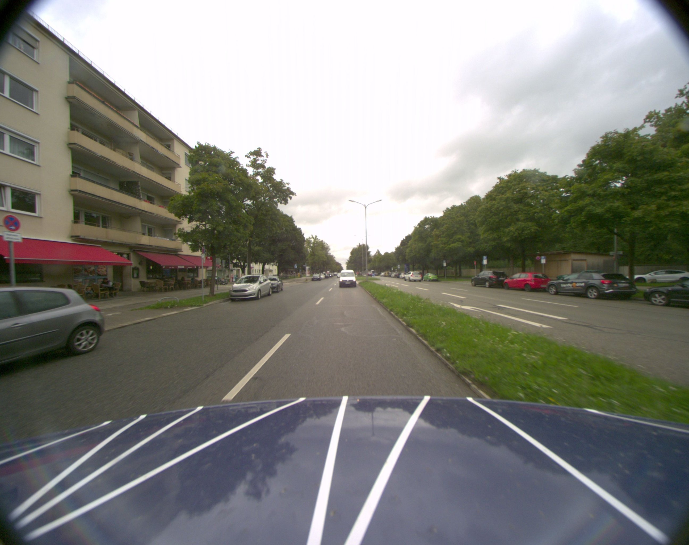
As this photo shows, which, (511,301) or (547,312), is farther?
(511,301)

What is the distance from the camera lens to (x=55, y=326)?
4.59 metres

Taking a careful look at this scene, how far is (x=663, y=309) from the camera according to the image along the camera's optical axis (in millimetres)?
10614

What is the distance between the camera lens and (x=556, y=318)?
829 centimetres

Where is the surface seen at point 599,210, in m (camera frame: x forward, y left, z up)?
(13.23, -13.88, 3.51)

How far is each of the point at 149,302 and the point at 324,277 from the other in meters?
47.5

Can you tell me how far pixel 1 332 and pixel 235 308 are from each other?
853 centimetres

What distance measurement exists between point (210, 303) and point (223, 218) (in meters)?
5.14

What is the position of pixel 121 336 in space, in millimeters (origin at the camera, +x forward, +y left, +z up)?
(7232, 6721, -1834)

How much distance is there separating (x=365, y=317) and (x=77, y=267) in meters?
18.4

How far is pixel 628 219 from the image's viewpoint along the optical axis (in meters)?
12.9

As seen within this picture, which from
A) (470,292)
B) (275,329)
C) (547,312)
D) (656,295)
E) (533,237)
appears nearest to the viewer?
(275,329)

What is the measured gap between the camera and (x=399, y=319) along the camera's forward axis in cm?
749

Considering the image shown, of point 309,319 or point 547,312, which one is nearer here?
point 309,319

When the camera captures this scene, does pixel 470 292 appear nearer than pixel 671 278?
Yes

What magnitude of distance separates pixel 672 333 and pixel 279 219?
21.6m

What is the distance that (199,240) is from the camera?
13666 mm

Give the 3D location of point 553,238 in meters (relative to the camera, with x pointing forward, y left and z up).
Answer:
(20.73, -17.75, 3.17)

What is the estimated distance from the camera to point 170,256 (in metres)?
21.8

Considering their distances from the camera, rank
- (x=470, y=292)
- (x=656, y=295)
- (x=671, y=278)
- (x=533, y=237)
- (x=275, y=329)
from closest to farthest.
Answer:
1. (x=275, y=329)
2. (x=656, y=295)
3. (x=470, y=292)
4. (x=533, y=237)
5. (x=671, y=278)

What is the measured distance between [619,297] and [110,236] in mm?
30627

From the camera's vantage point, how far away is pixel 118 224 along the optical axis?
1869 centimetres

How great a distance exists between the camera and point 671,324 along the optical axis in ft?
24.0
